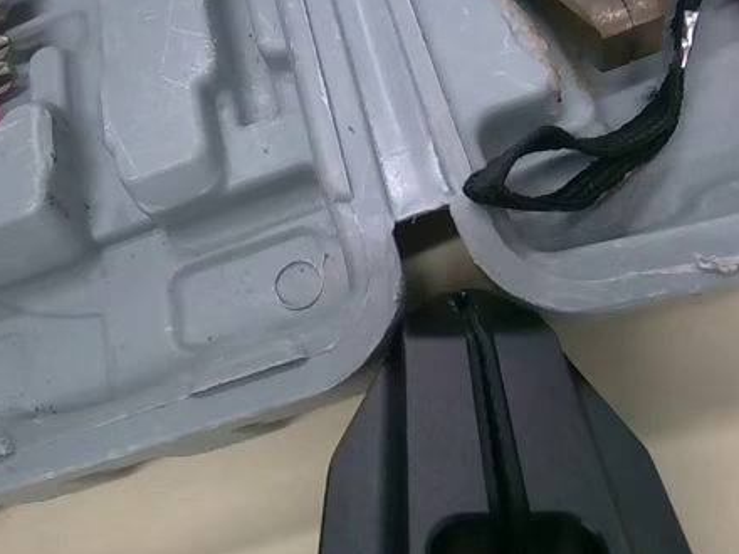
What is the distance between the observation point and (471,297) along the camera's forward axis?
0.088 m

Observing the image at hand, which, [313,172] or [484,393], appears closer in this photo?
[484,393]

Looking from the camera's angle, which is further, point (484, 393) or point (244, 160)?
point (244, 160)

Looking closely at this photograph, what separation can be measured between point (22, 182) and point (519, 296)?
7.7 centimetres

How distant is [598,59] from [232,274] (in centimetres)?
6.4

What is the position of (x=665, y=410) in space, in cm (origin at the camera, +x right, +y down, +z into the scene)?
(4.2, 1.9, 9.3)

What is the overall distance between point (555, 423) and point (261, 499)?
5.4 centimetres

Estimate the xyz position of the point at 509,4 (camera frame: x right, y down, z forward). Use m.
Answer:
(0.020, -0.039, 0.093)

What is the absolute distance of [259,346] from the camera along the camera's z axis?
9.1 cm

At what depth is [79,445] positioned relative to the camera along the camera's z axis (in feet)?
0.307

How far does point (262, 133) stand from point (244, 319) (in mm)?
29

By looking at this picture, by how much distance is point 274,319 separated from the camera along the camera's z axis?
99 mm

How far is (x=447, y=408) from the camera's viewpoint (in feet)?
0.220

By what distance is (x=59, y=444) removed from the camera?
0.311 feet

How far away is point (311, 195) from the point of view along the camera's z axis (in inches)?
4.02

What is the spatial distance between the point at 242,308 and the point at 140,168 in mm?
26

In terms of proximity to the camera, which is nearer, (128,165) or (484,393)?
(484,393)

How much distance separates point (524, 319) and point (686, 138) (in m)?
0.041

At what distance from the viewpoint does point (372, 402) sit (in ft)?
0.235

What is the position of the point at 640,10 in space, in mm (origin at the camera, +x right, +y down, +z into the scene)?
(37, -37, 88)

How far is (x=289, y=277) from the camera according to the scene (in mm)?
101
